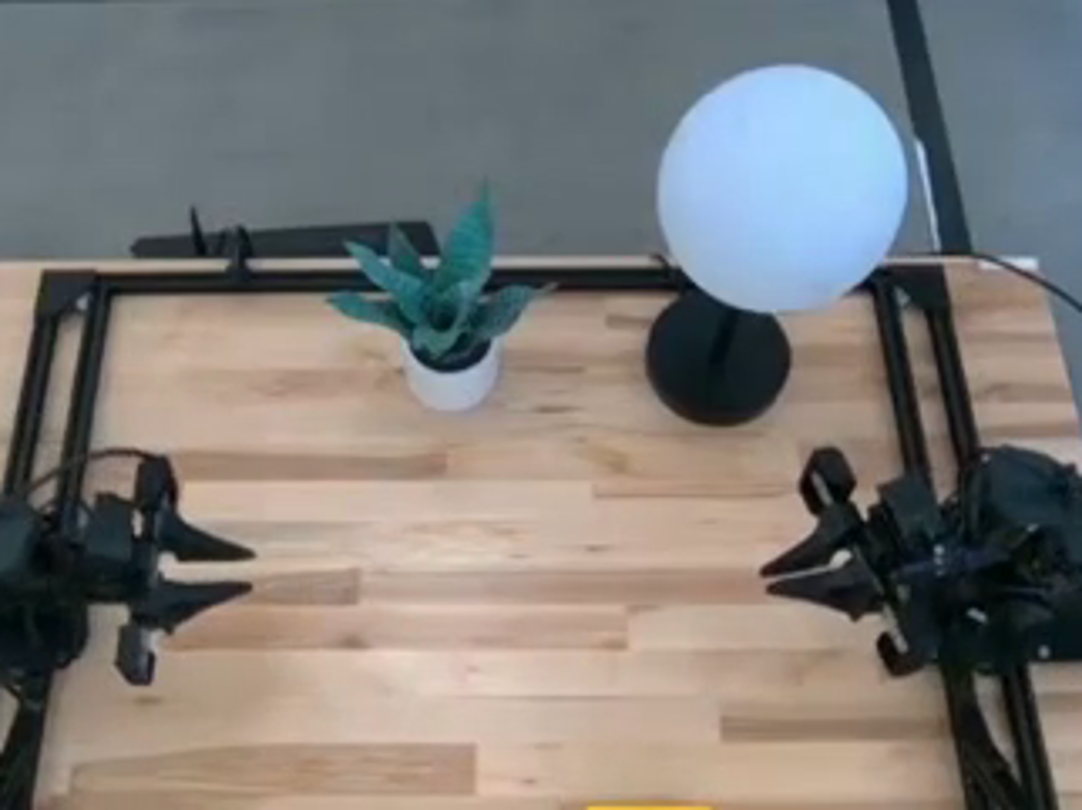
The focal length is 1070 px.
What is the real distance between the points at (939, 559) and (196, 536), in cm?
58.5
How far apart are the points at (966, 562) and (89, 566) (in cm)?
68.6
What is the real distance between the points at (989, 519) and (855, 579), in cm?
10.8
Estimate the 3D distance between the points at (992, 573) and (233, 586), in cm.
63.7
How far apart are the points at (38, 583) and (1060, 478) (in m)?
0.785
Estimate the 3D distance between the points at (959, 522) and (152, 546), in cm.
65.4
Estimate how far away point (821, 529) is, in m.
0.859
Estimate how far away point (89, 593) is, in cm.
85.7
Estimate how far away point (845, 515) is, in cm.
86.2
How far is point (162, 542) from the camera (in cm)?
88.9
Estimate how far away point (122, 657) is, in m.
0.816
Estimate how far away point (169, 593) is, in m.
0.852
